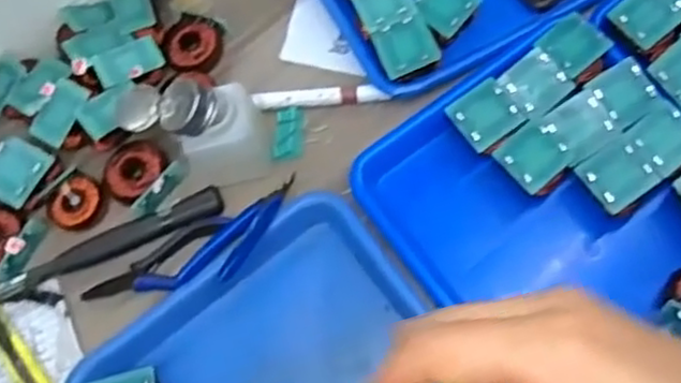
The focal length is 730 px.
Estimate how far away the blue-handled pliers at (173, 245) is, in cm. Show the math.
Edges: (80, 297), (283, 199)
Actual span parallel to the image plane ~ 17.3 cm
Apparent span = sqrt((283 - 80)**2 + (297 - 199)**2) = 225 px
Depth = focal length * actual span / apparent span = 730 * 17.3 / 225 = 56.1 cm
